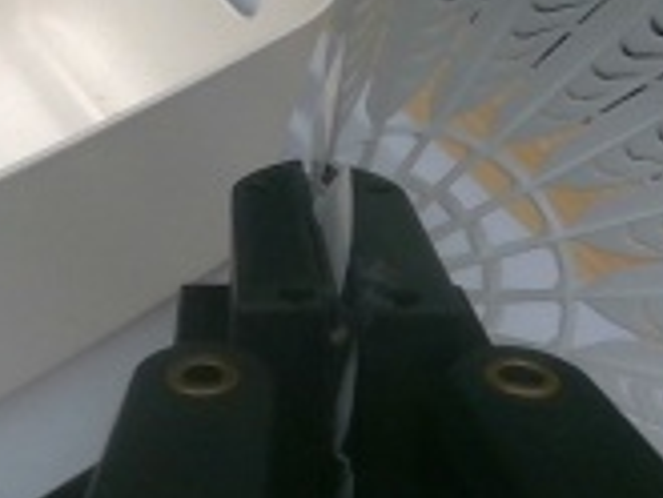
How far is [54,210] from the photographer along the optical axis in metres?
0.215

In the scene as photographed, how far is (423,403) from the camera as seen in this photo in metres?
0.079

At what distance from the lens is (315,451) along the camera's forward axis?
0.082 meters

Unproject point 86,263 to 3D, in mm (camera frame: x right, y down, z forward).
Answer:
(-73, 4, 254)

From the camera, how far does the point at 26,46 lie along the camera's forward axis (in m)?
0.389

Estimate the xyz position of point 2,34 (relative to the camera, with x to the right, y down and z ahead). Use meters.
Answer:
(-0.153, -0.100, 0.385)

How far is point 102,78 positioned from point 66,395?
14.9 centimetres

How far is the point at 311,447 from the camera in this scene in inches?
3.22

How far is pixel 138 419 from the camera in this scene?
67mm

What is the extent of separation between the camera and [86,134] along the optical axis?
0.198 m

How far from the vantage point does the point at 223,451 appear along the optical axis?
0.210 ft

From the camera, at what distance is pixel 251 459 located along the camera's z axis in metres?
0.064

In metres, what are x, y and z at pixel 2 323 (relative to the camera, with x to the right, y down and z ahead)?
(-0.096, 0.022, 0.247)

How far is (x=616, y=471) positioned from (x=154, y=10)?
320 mm

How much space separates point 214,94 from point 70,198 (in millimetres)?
46

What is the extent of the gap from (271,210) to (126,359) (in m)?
0.240

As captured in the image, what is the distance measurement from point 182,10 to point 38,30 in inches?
3.77

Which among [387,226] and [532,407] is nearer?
[532,407]

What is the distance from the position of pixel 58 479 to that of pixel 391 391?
250 mm
